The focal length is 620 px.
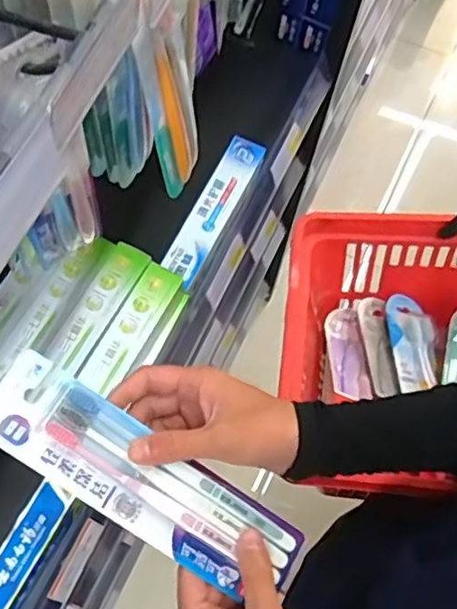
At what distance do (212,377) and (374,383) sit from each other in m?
0.325

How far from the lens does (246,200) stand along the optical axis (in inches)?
32.23

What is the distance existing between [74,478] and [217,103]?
768 millimetres

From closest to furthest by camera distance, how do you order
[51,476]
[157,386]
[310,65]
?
[51,476]
[157,386]
[310,65]

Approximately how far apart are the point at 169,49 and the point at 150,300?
27.6 cm

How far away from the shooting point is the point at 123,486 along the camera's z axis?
0.388m

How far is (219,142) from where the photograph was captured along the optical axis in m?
1.046

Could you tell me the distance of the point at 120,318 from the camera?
0.666m

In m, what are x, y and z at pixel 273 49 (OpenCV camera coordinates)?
(0.063, -0.370, 0.968)

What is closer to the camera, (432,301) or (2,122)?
(2,122)

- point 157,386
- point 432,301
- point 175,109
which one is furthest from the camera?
point 432,301

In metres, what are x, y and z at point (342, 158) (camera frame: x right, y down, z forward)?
(0.351, -0.452, 2.053)

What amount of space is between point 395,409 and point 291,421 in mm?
74

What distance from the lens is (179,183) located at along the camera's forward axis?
0.580m

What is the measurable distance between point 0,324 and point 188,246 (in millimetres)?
246

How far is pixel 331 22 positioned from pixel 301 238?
41.9 centimetres

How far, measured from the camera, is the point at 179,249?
76.6 centimetres

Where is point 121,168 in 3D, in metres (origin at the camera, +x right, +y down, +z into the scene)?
(-0.098, -0.121, 0.571)

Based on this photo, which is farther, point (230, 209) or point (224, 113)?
point (224, 113)

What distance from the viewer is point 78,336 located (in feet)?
2.141

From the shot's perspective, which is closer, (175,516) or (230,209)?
(175,516)

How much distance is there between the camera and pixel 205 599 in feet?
1.254

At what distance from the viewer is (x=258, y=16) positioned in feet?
3.106
